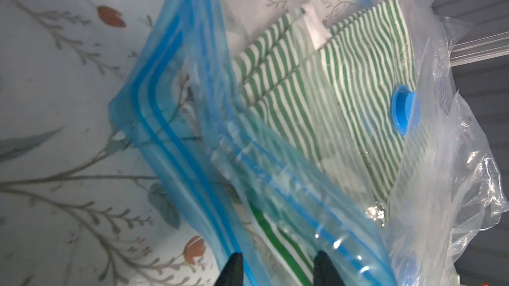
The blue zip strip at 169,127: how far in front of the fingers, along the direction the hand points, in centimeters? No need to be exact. 4 centimeters
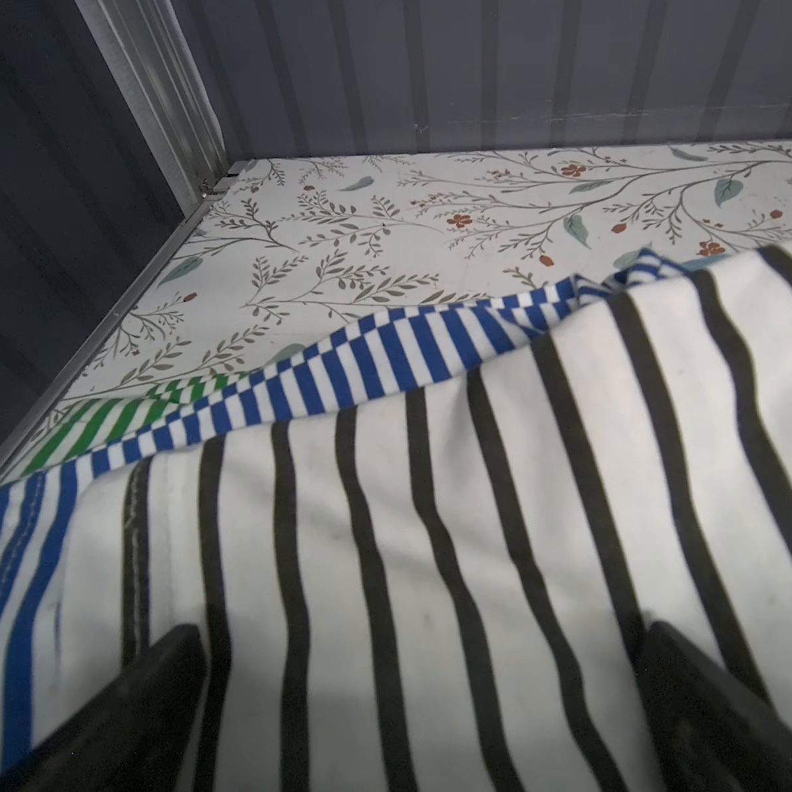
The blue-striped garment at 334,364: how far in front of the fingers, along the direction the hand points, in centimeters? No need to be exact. 6 centimeters
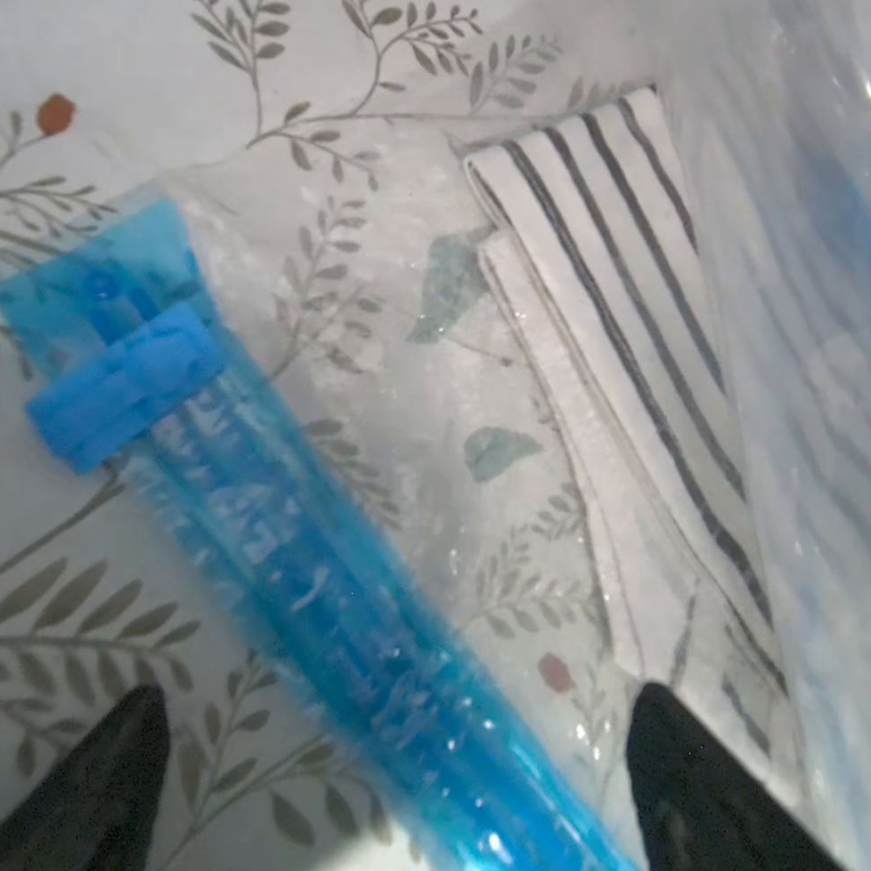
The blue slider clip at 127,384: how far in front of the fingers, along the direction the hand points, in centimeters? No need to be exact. 3 centimeters
